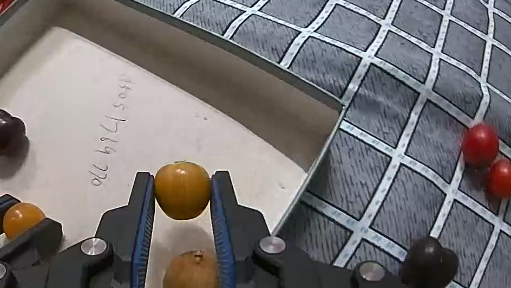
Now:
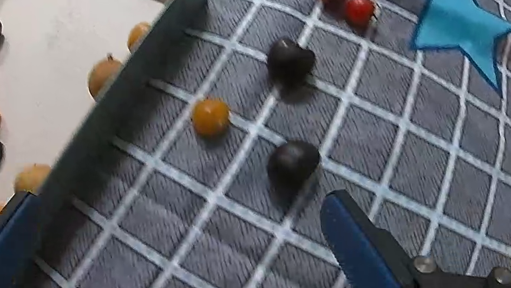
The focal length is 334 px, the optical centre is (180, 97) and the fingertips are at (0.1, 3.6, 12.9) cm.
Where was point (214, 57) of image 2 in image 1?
[338, 247]
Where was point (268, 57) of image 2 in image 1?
[405, 255]
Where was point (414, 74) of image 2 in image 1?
out of view
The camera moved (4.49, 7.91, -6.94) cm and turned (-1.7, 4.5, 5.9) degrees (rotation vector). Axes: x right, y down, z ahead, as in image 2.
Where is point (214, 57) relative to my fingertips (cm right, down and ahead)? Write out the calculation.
In image 1: (338, 247)
Lens distortion: too large to triangulate
Depth by eye ≈ 20.0 cm
Right of the camera = (x − centre x) × depth / focal length = (214 − 180) × 20.0 / 334 = 2.0 cm
Down from the camera = (y − centre y) × depth / focal length = (57 − 97) × 20.0 / 334 = -2.4 cm
From the fingertips = (right, down, depth) − fingertips = (2.0, -2.4, 20.0) − (0.1, 3.6, 12.9) = (1.9, -6.0, 7.1) cm
Would the fingertips close on that exact spot? no
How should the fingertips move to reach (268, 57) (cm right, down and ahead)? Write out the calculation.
In image 1: (405, 255)
Lens distortion: too large to triangulate
Depth by eye ≈ 17.8 cm
Right of the camera ≈ 4.9 cm
Down from the camera ≈ -2.2 cm
From the fingertips = (right, down, depth) − fingertips = (4.9, -2.2, 17.8) − (0.1, 3.6, 12.9) = (4.8, -5.8, 4.9) cm
Would the fingertips close on that exact spot? no
